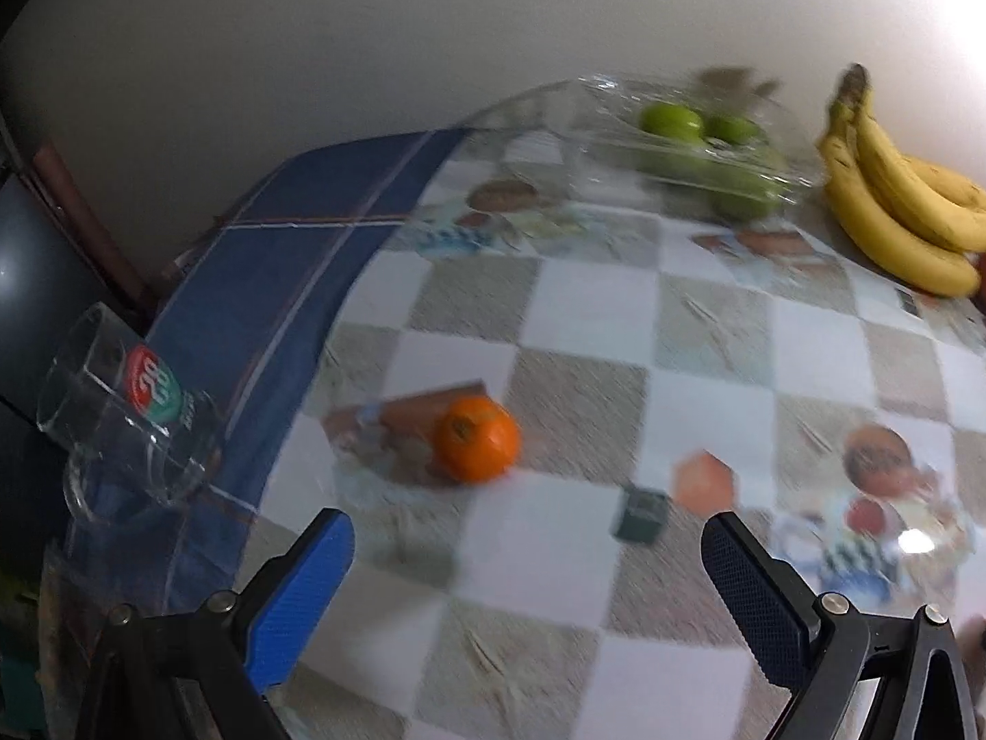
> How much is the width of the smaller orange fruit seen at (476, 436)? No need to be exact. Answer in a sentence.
The real width of the smaller orange fruit seen at (476, 436) is roughly 35mm.
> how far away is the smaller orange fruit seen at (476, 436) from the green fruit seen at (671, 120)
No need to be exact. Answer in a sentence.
As the crow flies, the green fruit seen at (671, 120) to the smaller orange fruit seen at (476, 436) is 286mm.
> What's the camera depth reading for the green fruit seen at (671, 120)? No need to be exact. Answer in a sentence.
Along the camera's viewing axis, the green fruit seen at (671, 120) is 268mm out.
